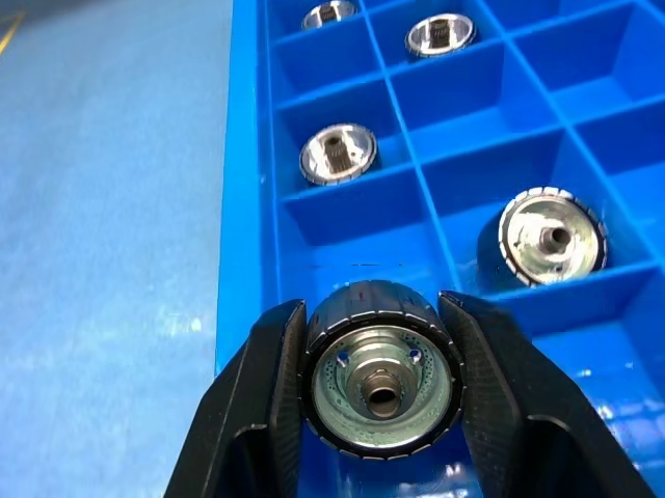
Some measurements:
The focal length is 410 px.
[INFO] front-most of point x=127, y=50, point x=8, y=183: point x=8, y=183
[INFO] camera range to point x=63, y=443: 0.171 m
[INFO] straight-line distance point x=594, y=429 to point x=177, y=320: 0.170 m
